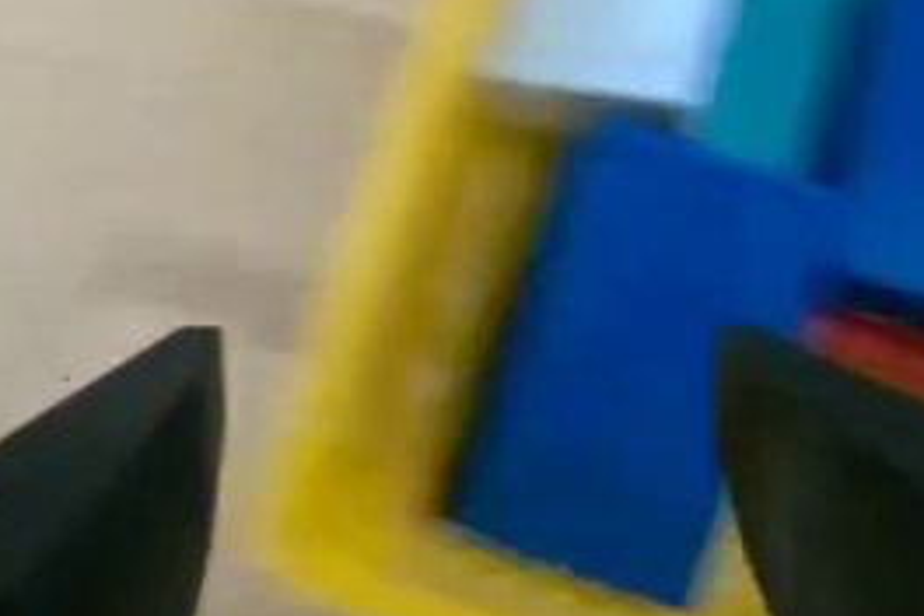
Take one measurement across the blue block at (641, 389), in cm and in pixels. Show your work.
Actual span ≈ 5.8 cm
Endpoints: (578, 575), (720, 157)
Span in the image = sqrt((720 - 578)^2 + (575 - 157)^2) = 441 px
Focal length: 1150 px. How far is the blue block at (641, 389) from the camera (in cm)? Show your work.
Distance from the camera = focal length * actual span / span in the image = 1150 * 5.8 / 441 = 15.1 cm
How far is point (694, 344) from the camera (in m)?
0.15
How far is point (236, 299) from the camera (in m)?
0.19
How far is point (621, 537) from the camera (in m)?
0.14
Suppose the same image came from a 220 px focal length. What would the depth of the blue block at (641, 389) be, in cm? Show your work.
Distance from the camera = focal length * actual span / span in the image = 220 * 5.8 / 441 = 2.9 cm
